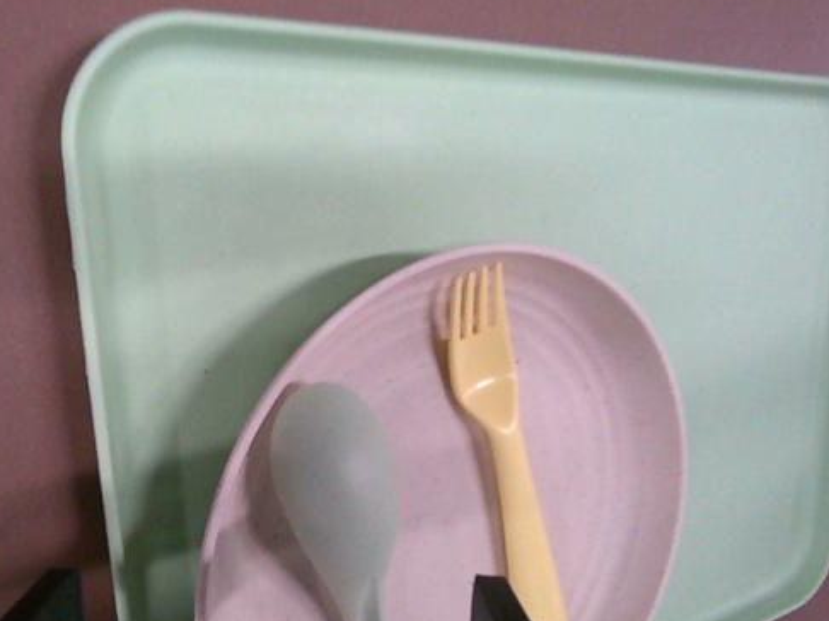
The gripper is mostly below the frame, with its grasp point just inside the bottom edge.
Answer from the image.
to point at the fork near (x=502, y=425) how must the gripper move in left right and up down
Use a full sentence.
The sideways and vertical offset from the gripper's axis to the fork near (x=502, y=425) is 7.4 cm right and 3.4 cm up.
to point at the plate near (x=604, y=441) how must the gripper move in left right and up down
Use a full sentence.
The sideways and vertical offset from the gripper's axis to the plate near (x=604, y=441) is 12.5 cm right and 2.1 cm up.
Distance the end effector must still advance to draw even with the fork near (x=502, y=425)? Use a full sentence.
Along where the gripper points, the separation between its tips and the fork near (x=502, y=425) is 6.8 cm.
Robot self-check: advance 24 cm in gripper direction; still short of the plate near (x=604, y=441)?
no
